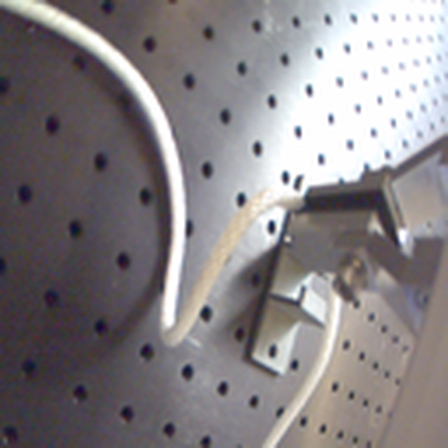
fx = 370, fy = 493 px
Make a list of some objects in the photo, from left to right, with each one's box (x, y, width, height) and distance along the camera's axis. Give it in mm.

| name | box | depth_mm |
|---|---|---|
| white cable | [0, 0, 186, 332] | 147 |
| white cable | [161, 189, 140, 157] | 141 |
| grey metal bracket | [252, 245, 77, 129] | 189 |

